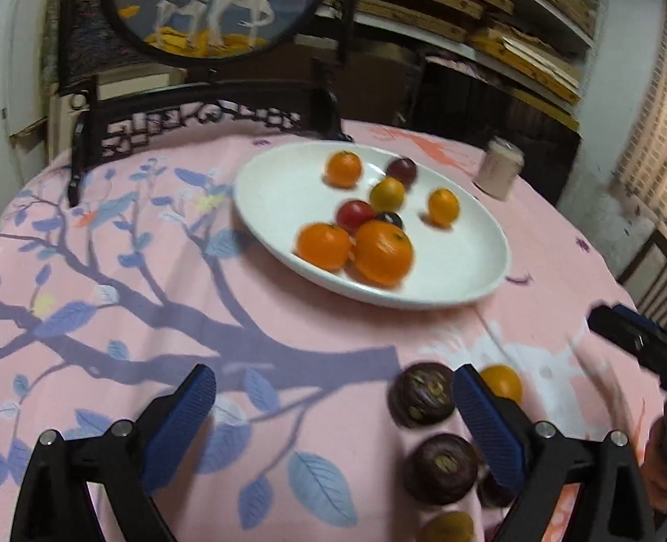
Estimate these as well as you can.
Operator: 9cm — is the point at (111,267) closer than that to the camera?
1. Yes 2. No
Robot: 2
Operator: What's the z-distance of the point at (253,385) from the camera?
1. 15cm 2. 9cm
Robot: 1
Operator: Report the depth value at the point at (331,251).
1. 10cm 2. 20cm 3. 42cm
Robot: 2
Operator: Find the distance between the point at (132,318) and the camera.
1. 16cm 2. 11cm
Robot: 1
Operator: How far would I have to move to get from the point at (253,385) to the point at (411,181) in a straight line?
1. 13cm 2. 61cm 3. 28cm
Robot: 3
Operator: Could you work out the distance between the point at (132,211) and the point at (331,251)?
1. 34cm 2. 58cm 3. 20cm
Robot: 3
